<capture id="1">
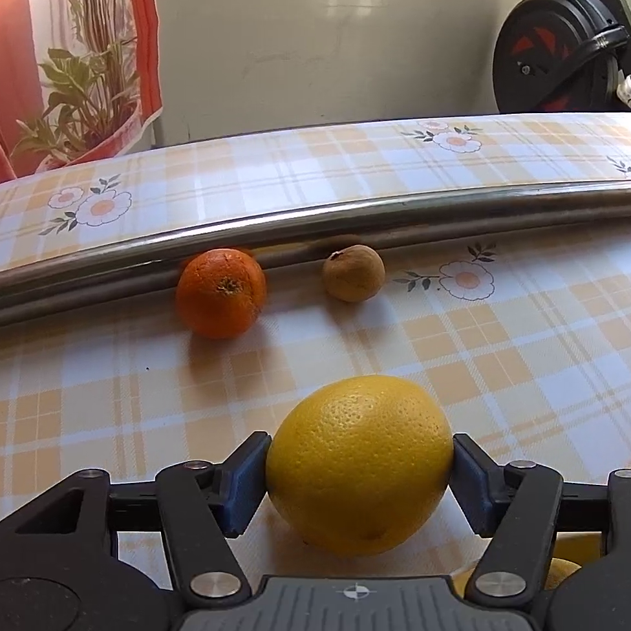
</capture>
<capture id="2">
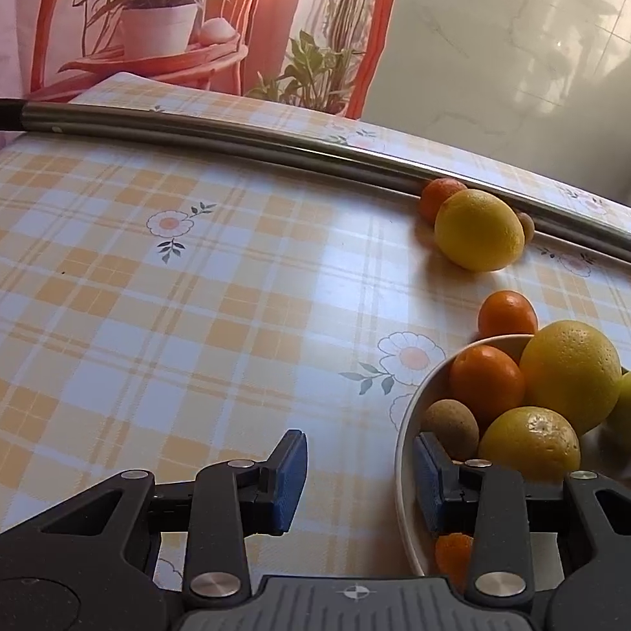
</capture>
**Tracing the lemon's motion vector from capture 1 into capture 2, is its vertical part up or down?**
up

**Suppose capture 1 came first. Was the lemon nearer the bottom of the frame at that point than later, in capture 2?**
yes

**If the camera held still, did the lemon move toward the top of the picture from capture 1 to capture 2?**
yes

